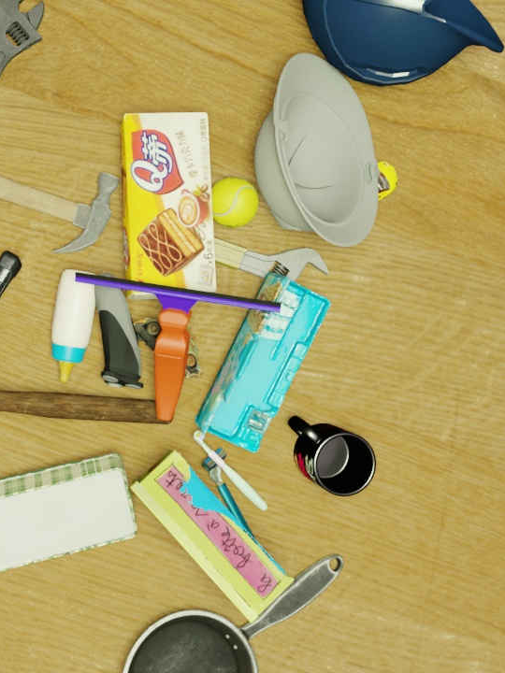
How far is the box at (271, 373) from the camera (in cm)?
109.5
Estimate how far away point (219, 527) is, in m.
1.05
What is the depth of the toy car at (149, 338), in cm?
112.7
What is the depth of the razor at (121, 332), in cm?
110.0
